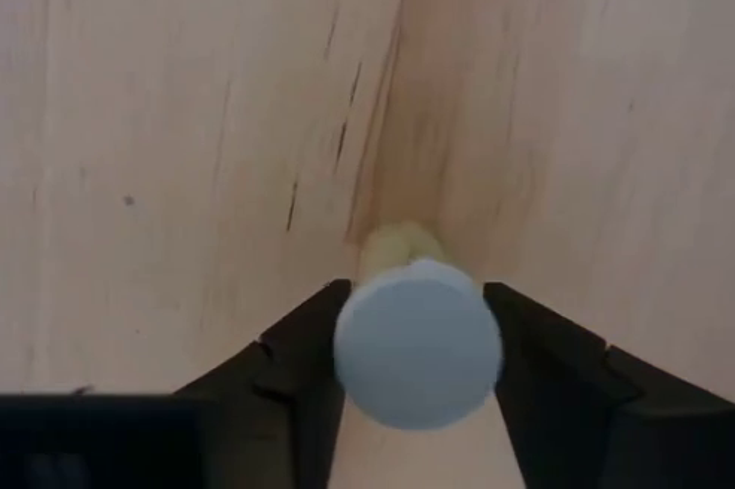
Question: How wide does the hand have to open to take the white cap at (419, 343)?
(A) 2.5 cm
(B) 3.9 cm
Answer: A

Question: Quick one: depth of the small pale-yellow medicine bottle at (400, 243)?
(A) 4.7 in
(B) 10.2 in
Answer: A

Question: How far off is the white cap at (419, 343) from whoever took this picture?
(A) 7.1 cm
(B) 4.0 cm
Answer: A

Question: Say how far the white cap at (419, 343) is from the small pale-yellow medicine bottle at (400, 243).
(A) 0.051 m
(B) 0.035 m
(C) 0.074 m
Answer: A

